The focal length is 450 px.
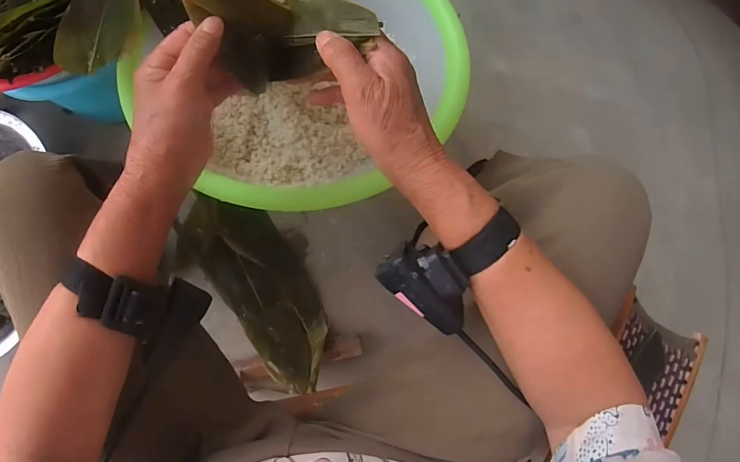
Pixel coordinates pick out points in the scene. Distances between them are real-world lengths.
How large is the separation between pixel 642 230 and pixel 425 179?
200 millimetres

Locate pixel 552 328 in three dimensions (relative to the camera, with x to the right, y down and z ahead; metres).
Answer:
(0.122, 0.058, 0.274)

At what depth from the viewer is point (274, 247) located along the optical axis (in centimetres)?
75.9

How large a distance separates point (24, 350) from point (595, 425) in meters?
0.385

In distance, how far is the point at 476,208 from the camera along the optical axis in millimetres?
282

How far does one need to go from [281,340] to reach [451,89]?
1.702 feet

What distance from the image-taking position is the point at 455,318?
0.309 metres

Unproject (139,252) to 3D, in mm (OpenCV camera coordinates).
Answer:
(-147, 10, 262)

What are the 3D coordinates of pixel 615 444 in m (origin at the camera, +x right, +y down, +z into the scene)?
(0.168, 0.127, 0.238)

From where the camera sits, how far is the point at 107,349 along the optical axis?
244 mm

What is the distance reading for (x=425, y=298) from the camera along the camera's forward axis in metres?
0.305

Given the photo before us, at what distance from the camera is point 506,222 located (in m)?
0.287

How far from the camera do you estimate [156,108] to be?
0.262 metres

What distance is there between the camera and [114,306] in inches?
9.61

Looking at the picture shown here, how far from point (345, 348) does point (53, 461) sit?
0.586 m

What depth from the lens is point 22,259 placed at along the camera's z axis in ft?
0.837
